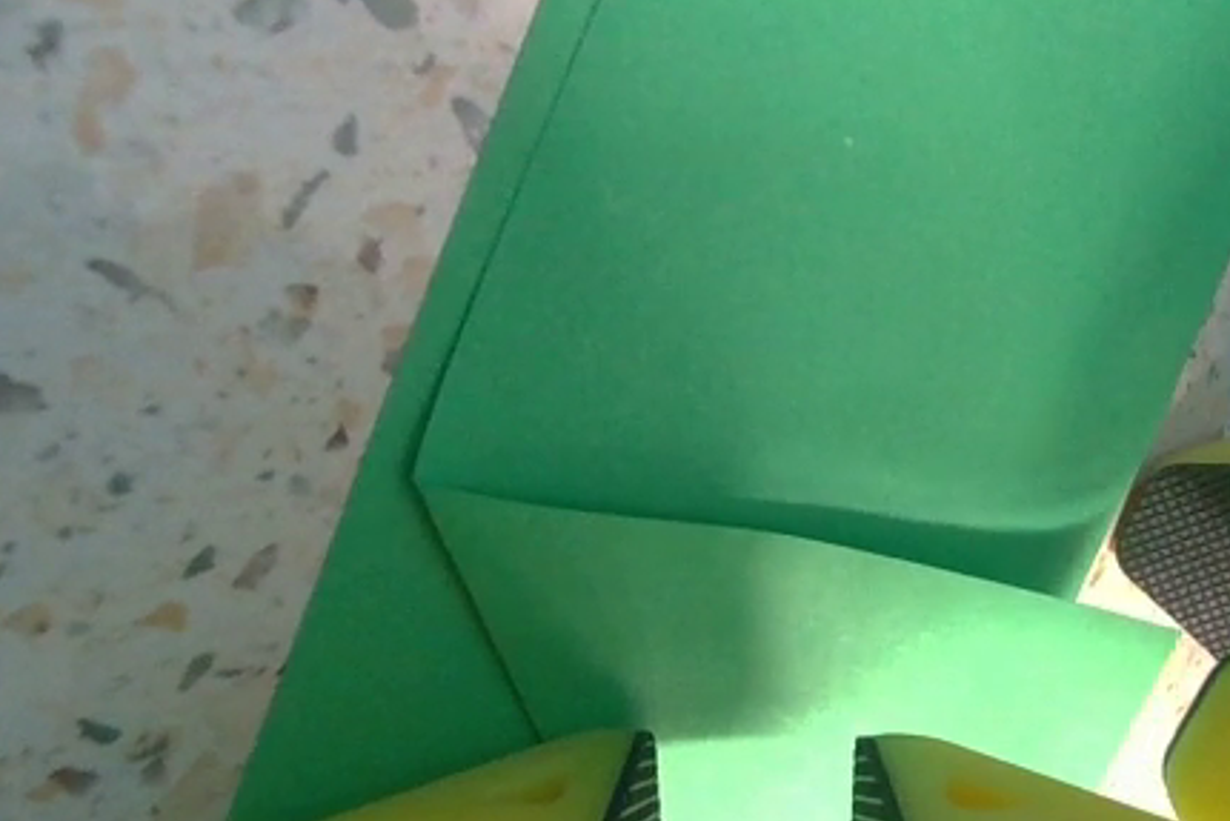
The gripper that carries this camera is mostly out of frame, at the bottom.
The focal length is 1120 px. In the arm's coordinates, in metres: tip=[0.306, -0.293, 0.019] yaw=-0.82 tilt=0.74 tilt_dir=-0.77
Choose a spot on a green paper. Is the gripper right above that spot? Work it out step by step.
Green paper: at (762, 647)
Where the gripper would land: (704, 738)
Error right in the image ≈ 0.006 m
Error up in the image ≈ 0.007 m
Image right, in the arm's axes = (cos(yaw), sin(yaw)) = (cos(-0.82), sin(-0.82)) = (0.682, -0.731)
Image up, in the arm's axes = (-sin(yaw), cos(yaw)) = (0.731, 0.682)
Move = error right · image right + error up · image up = 0.006 · (0.682, -0.731) + 0.007 · (0.731, 0.682) = (0.009, 0.000) m
Goal = tip + move = (0.306, -0.293) + (0.009, 0.000) = (0.315, -0.293) m
Length of the move = √(0.009² + 0.000²) = 0.009 m
Lined up (within 0.02 m)? 0.009 < 0.02, so yes
